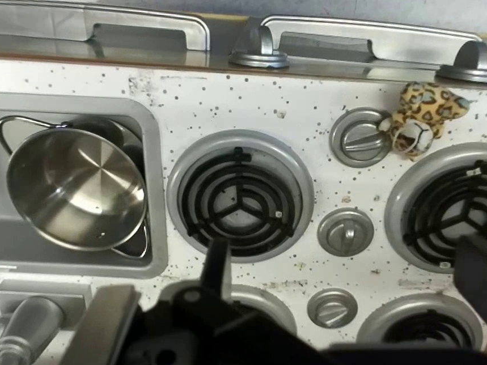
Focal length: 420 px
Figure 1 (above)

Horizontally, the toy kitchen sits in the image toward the left.
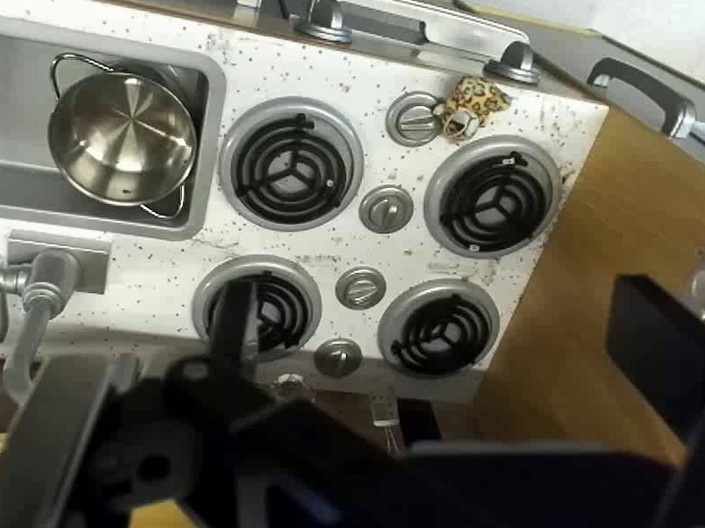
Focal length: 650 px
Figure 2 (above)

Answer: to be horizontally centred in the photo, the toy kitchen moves left.
